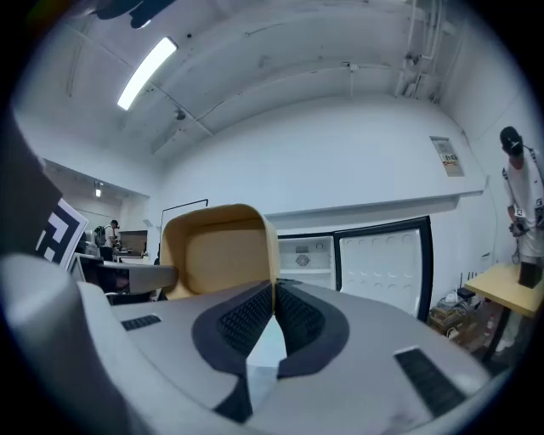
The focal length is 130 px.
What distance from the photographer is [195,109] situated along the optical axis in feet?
4.805

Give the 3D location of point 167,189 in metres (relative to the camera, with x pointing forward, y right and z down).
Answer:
(2.299, -2.289, -0.595)

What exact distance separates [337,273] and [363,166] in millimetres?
1072

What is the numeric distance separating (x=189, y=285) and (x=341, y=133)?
1695 mm

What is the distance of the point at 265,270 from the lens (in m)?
0.135

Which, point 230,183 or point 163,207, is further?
point 163,207

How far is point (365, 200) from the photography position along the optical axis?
1.006m

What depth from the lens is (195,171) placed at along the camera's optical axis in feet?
6.488

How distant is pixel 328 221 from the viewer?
1.155 metres

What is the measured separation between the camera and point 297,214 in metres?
1.281

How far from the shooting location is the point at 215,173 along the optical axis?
1.749m

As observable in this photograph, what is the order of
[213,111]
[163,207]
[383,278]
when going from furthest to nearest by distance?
[163,207] > [213,111] > [383,278]

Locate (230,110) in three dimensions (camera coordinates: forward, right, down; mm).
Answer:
(1579, -636, -1627)

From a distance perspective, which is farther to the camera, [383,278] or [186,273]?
[383,278]

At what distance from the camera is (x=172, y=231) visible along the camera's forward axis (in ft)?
0.490

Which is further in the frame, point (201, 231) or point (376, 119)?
point (376, 119)

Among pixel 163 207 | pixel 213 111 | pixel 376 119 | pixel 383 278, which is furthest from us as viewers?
pixel 163 207

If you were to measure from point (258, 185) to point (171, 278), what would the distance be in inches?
53.77

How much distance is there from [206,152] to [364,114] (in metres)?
2.404

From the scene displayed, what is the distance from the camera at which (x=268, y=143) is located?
150.6 cm

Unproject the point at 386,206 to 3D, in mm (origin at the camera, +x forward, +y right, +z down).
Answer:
(962, 1059, -96)

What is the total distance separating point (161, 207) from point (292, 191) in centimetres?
276.3

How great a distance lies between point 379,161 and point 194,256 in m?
1.552
